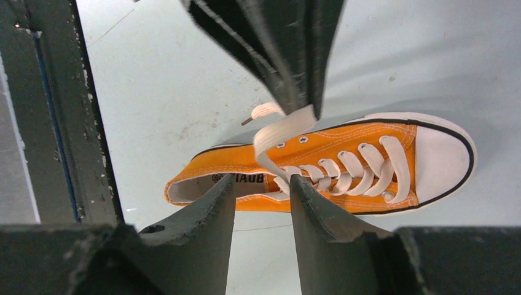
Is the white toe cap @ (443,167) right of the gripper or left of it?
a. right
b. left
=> a. right
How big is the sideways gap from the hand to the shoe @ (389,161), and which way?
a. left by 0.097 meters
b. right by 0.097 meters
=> b. right by 0.097 meters
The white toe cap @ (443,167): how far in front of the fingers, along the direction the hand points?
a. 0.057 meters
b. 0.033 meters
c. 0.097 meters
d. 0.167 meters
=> b. 0.033 meters
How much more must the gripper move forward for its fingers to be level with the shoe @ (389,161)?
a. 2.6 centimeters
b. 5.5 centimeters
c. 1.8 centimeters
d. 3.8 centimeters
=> d. 3.8 centimeters
